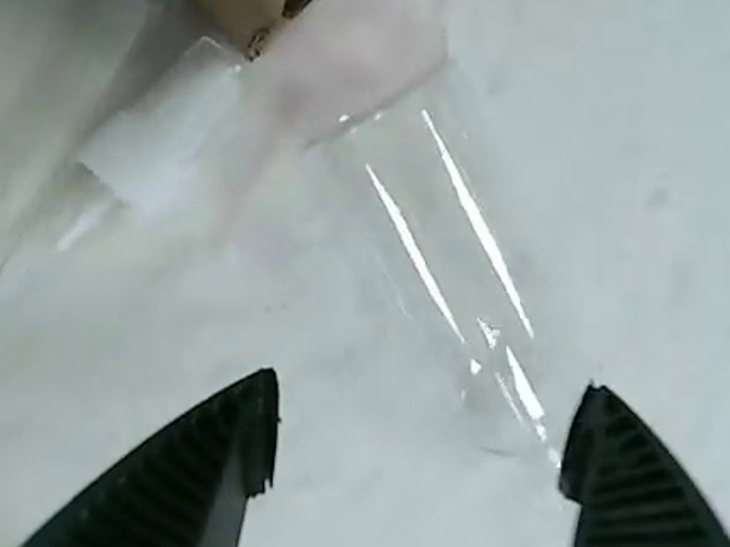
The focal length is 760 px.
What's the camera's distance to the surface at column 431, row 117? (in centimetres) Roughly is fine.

21 cm

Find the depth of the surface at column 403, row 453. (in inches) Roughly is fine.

8 in

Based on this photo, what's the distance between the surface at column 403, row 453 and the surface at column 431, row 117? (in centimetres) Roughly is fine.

9 cm

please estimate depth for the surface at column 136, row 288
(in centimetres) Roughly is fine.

19 cm

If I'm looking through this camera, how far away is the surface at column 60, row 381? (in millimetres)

192 mm

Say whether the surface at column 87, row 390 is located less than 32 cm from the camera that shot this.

Yes

